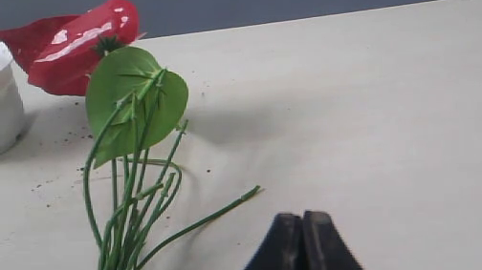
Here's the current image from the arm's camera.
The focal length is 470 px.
distance camera to the red flower near (81, 44) = 16 inches
hand lateral shift for the red flower near (81, 44) = left: 7 inches
